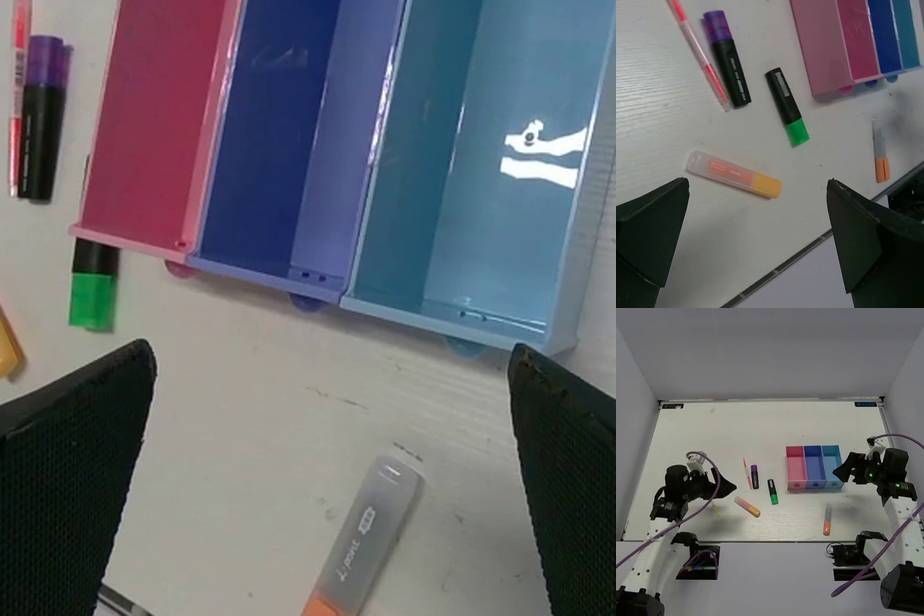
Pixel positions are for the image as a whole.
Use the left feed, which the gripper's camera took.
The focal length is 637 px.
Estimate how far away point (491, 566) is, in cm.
27.4
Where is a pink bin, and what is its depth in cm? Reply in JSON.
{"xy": [170, 81], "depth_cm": 32.9}
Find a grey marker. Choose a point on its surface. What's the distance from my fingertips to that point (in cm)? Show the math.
Where the fingertips would meet: pixel (330, 356), depth ≈ 14.9 cm
Grey marker: pixel (357, 567), depth ≈ 29.7 cm
Ahead = object depth - fingertip depth = 29.7 - 14.9 = 14.8 cm
Right of the fingertips ≈ 0.6 cm
Down from the fingertips ≈ 11.7 cm
Distance = √(ahead² + right² + down²) = √(14.8² + 0.6² + 11.7²) = 18.9 cm
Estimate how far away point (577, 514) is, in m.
0.10
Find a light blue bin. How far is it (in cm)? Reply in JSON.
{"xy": [519, 98], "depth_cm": 27.5}
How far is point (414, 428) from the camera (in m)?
0.29
